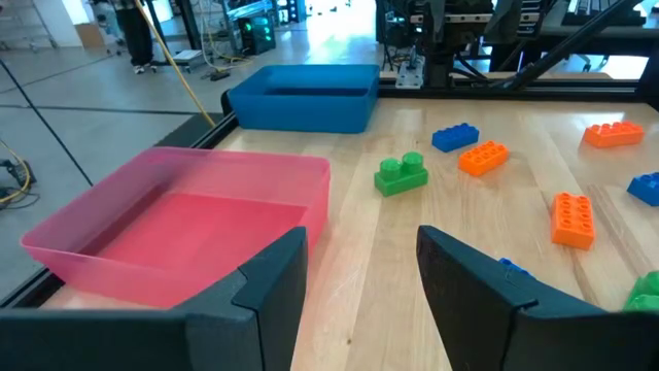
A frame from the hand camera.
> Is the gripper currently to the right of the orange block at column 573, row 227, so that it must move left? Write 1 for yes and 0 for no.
0
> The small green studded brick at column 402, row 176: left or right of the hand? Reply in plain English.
To bring the tool in line with the small green studded brick at column 402, row 176, nudge it right.
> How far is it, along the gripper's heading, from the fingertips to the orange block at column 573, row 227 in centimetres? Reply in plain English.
The remaining forward travel before the fingers are even with the orange block at column 573, row 227 is 20.0 centimetres.
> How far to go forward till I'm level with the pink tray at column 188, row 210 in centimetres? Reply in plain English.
Moving straight along its axis, the tool tip reaches the level of the pink tray at column 188, row 210 after 29.9 centimetres.
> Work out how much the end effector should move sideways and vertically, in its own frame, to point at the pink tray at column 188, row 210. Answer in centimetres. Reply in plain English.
The sideways and vertical offset from the gripper's axis to the pink tray at column 188, row 210 is 19.7 centimetres to the left and 11.9 centimetres down.
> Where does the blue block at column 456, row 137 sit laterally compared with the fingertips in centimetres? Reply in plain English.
In the left-right direction, the blue block at column 456, row 137 is displaced from the claw by 17.4 centimetres to the right.
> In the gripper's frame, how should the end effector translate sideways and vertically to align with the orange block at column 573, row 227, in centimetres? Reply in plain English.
To line the gripper up with the orange block at column 573, row 227 in its own frame, it should move 22.8 centimetres to the right and 9.2 centimetres down.
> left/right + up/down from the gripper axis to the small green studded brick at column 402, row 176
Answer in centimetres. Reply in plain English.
The alignment correction needed for the small green studded brick at column 402, row 176 in the gripper's frame is 7.7 centimetres to the right and 7.5 centimetres down.
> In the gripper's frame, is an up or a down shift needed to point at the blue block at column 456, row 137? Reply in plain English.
To aim directly at the blue block at column 456, row 137, the end effector must shift, in its own frame, down.
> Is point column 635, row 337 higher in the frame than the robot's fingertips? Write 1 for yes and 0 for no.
0.
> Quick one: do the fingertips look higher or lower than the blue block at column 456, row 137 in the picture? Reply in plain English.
In the picture, the fingertips appear lower than the blue block at column 456, row 137.
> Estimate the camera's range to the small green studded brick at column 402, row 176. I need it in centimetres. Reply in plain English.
In this image, the depth of the small green studded brick at column 402, row 176 is roughly 42.3 centimetres.
